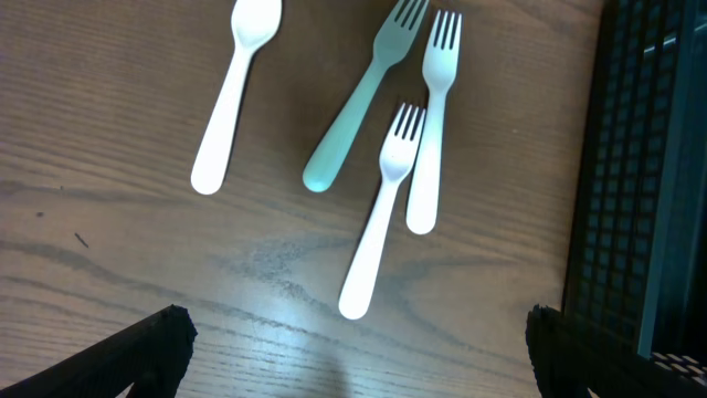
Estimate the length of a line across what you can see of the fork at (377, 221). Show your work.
Real size ≈ 16.3 cm
Endpoints: (349, 317), (412, 106)
Size in the image = √((412 - 349)² + (317 - 106)²) = 220 px
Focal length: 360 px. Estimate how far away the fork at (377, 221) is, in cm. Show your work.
Depth = focal length × real size / size in the image = 360 × 16.3 / 220 = 26.7 cm
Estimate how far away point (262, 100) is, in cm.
26.1
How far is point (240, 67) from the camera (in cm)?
25.6
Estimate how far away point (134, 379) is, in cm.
7.4
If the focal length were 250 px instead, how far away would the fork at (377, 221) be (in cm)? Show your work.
Depth = focal length × real size / size in the image = 250 × 16.3 / 220 = 18.5 cm
